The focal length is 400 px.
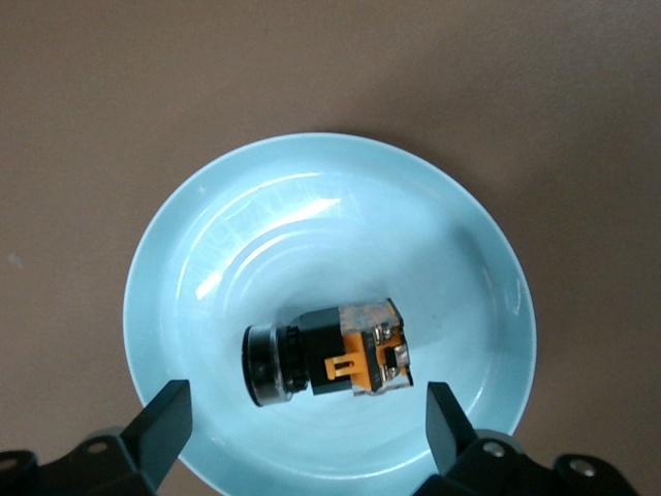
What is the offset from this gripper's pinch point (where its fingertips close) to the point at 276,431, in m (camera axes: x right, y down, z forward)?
(-0.019, 0.029, 0.038)

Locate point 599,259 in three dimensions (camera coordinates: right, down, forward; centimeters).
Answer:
(11.7, 0.3, 17.4)

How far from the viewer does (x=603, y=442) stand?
18.7cm

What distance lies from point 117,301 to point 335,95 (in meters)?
0.152

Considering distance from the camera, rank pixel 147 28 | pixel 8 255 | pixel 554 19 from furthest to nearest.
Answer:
pixel 8 255, pixel 147 28, pixel 554 19

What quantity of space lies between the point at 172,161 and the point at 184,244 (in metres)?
0.041

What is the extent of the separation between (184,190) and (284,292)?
65mm

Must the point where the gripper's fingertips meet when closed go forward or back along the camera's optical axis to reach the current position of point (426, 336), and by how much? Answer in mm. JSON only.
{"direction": "forward", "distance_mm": 19}

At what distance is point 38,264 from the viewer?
211 millimetres

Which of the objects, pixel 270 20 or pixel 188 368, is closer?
pixel 270 20

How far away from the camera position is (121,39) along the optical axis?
0.609 ft

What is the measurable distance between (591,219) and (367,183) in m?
0.098

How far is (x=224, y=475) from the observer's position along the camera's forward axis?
0.655 feet

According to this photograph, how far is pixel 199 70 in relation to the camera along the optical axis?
0.602ft

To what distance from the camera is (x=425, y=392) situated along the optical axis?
0.616 feet

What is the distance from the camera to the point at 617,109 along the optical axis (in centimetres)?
16.3

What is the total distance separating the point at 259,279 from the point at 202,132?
7.4cm

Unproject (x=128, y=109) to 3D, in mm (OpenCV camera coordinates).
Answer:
(-99, -69, 191)

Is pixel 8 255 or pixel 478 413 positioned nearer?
pixel 478 413

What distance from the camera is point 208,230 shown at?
188 millimetres

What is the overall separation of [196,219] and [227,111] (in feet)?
0.171

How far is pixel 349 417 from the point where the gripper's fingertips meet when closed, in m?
0.041

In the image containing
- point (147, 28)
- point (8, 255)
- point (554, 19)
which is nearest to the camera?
point (554, 19)

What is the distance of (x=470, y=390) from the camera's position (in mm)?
183

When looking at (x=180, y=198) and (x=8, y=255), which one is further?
(x=8, y=255)

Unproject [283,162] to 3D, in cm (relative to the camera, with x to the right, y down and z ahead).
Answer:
(-2.2, -3.9, 17.5)

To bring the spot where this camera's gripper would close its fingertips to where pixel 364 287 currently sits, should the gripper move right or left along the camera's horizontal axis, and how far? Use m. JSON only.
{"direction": "right", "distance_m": 0.024}
